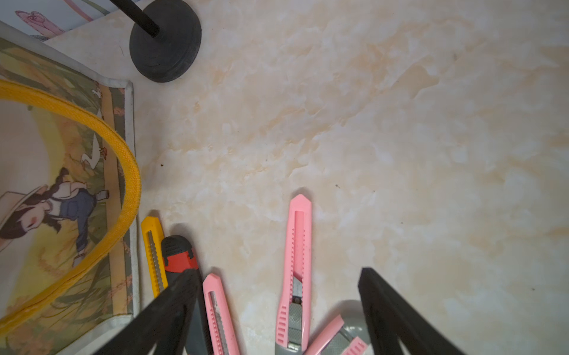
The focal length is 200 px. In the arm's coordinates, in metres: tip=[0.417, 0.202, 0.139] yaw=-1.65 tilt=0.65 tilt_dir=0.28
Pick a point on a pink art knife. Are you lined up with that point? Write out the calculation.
Pink art knife: pixel (297, 245)
Going straight down, the gripper lands at: (307, 239)
Error right in the image: about -0.011 m
Error up in the image: about -0.007 m
Image right, in the arm's axes = (cos(yaw), sin(yaw)) = (cos(-1.65), sin(-1.65)) = (-0.079, -0.997)
Image up, in the arm's axes = (-sin(yaw), cos(yaw)) = (0.997, -0.079)
Move = error right * image right + error up * image up = -0.011 * (-0.079, -0.997) + (-0.007) * (0.997, -0.079) = (-0.006, 0.012) m
Target = tip + move = (0.417, 0.202) + (-0.006, 0.012) = (0.411, 0.214) m
Length of the move = sqrt((-0.006)^2 + 0.012^2) = 0.013 m
Lined up (within 0.02 m)? 0.013 < 0.02, so yes
